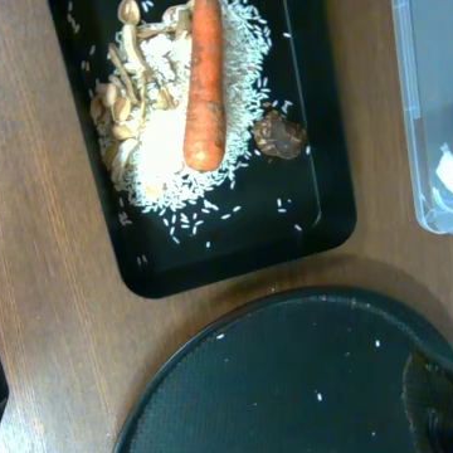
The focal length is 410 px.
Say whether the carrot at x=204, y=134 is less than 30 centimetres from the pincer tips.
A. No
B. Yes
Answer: B
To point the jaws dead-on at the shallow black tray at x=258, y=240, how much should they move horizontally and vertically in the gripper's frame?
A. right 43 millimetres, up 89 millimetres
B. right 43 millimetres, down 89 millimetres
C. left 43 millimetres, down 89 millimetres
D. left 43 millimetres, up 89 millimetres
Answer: B
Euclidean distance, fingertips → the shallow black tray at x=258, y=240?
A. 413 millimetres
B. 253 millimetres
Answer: B
